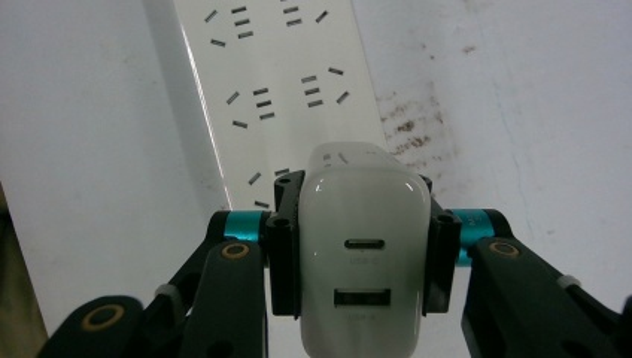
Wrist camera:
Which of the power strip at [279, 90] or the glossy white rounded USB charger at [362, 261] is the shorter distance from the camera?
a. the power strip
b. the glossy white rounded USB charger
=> b. the glossy white rounded USB charger
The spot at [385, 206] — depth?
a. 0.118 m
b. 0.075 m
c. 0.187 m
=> b. 0.075 m
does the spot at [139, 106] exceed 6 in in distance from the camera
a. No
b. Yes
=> b. Yes
